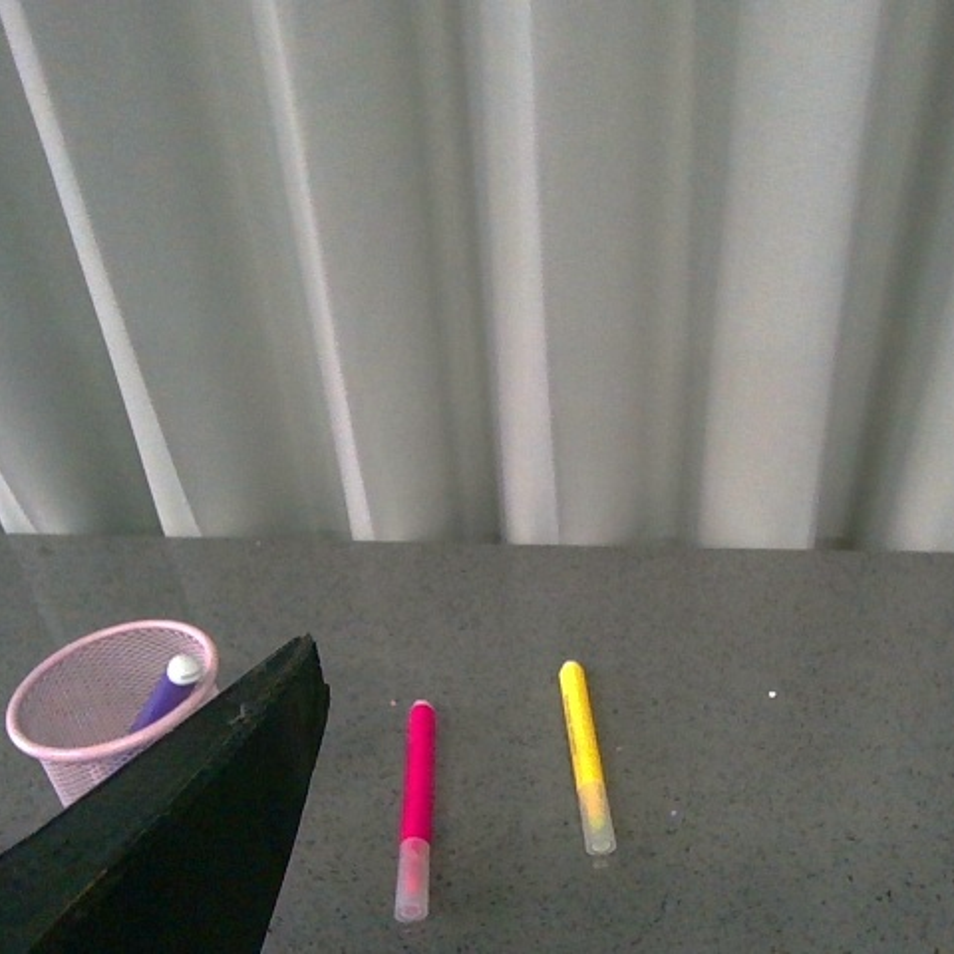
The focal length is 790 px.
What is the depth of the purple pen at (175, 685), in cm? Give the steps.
Actual size ≈ 3.3 cm
Edge pixels: (153, 723), (192, 658)
Size in pixels = √((192 - 153)² + (723 - 658)²) = 76 px
Distance = focal length · actual size / size in pixels = 790 · 3.3 / 76 = 34.3 cm
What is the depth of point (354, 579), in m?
0.619
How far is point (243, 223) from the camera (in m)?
0.584
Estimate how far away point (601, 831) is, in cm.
40.4
